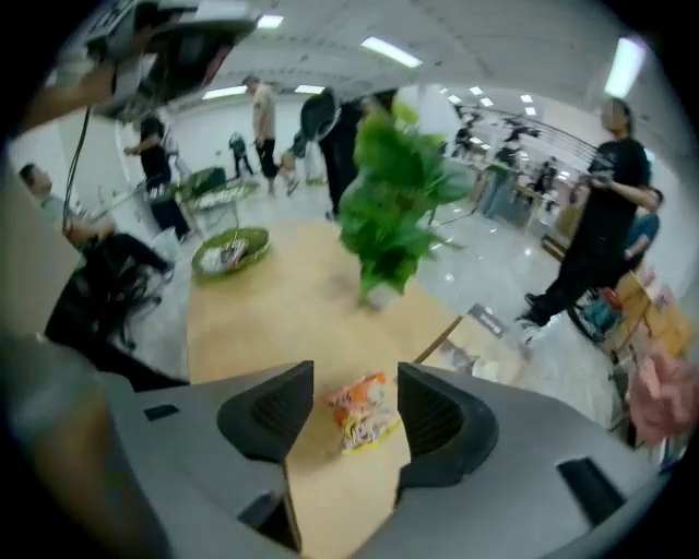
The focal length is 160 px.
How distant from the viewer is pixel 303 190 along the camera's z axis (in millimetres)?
2735

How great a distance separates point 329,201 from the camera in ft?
7.51

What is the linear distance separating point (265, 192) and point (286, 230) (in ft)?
9.54

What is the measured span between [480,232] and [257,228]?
100.86 inches

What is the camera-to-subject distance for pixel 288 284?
1.249 feet

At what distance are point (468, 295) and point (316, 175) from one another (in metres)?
3.29

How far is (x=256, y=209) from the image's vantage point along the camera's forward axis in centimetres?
204.0

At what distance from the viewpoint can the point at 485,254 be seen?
4.866 ft

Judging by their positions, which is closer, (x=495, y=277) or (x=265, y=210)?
(x=495, y=277)

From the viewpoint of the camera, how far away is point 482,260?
1.41 meters

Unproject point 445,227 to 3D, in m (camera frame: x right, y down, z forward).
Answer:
(1.147, -0.670, 1.834)

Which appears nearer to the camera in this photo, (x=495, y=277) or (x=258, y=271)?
(x=258, y=271)

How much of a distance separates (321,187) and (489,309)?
3225 millimetres

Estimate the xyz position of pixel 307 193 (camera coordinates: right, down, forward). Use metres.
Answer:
(-0.761, -1.507, 2.582)

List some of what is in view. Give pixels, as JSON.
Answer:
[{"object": "packet", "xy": [359, 408]}]

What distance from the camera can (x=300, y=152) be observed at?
241.0 centimetres

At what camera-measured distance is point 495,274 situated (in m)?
1.26

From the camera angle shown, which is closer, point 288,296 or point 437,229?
point 288,296
